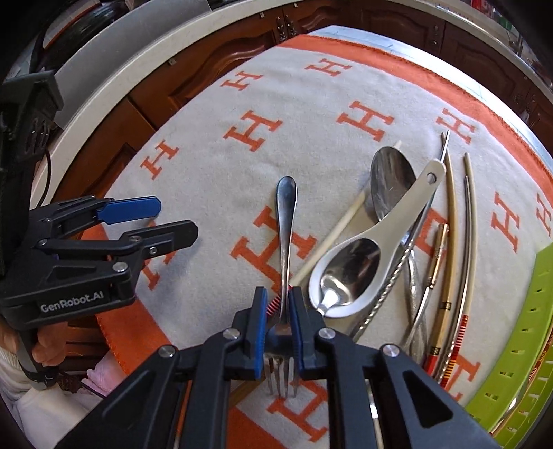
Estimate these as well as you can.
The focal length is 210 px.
Point (324,283) lies at roughly 0.124 m from the camera.
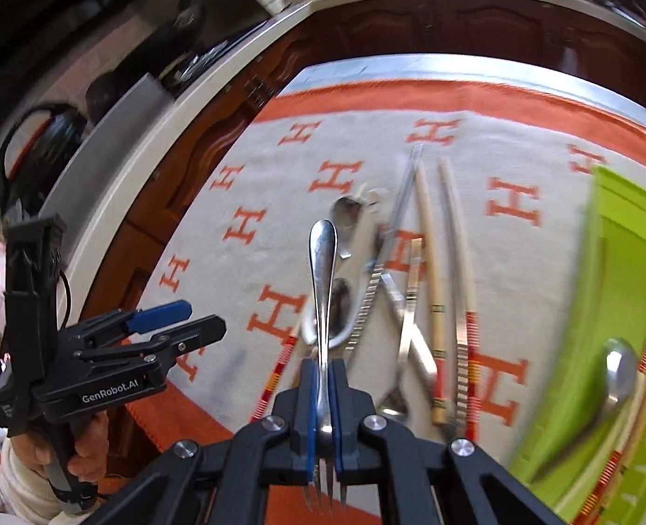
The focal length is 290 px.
Point (379,373) lies at roughly 0.178 m from the camera.
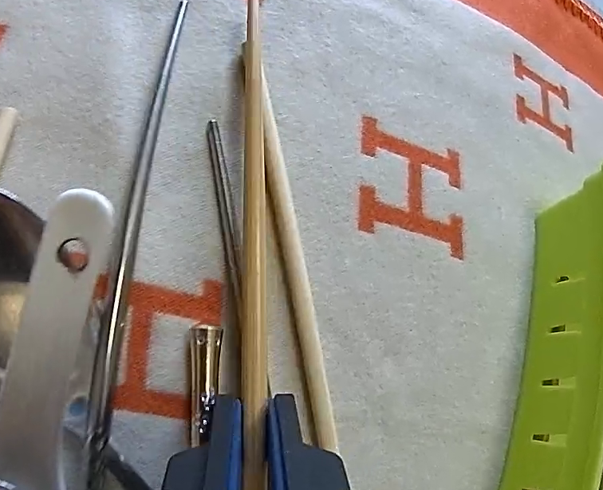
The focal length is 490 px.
Point (479,26) lies at roughly 0.225 m from the camera.
